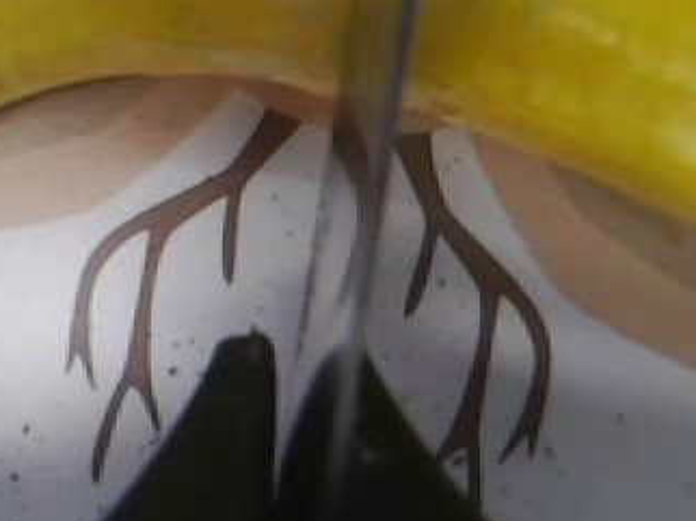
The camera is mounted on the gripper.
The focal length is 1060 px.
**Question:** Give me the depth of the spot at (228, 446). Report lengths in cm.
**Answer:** 9.4 centimeters

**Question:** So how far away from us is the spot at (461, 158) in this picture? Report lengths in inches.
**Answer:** 5.9 inches

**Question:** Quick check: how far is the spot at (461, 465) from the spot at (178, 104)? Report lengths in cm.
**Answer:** 6.3 centimeters

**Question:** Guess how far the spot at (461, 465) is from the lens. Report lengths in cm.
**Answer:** 15.1 centimeters

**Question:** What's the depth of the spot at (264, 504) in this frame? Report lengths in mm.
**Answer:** 93 millimeters

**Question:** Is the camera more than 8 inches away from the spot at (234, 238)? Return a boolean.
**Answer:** false

